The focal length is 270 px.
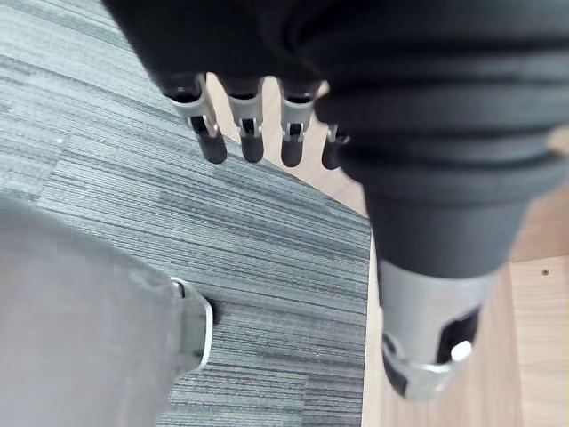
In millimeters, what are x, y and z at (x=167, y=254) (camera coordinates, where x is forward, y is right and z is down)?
(437, -202, 55)

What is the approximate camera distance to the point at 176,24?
58 mm

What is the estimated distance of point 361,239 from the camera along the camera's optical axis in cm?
59.4

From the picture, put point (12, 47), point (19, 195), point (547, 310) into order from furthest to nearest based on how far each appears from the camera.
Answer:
point (547, 310), point (12, 47), point (19, 195)

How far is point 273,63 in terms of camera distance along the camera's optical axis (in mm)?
65

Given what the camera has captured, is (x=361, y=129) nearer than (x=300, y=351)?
Yes

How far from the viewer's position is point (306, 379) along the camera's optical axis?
0.467 meters

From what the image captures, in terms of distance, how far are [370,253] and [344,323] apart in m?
0.161

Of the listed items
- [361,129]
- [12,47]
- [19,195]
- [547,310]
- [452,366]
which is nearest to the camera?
[361,129]

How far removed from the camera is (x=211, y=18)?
0.055 meters

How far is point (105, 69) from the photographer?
486mm

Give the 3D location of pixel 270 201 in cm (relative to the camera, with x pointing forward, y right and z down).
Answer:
(53.2, -4.2, -3.9)

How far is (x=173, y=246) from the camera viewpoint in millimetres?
444

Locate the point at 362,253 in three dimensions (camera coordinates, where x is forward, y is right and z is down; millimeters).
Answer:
(584, 154, 72)

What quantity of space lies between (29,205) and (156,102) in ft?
0.863

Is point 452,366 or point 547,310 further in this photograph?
point 547,310

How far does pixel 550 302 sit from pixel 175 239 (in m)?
0.723

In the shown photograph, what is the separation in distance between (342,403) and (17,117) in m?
0.717

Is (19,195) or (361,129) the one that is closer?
(361,129)

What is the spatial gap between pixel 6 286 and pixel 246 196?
0.401 meters

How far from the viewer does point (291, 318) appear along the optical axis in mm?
485

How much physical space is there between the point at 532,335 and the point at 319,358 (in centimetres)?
44.3

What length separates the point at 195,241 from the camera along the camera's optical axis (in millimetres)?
458
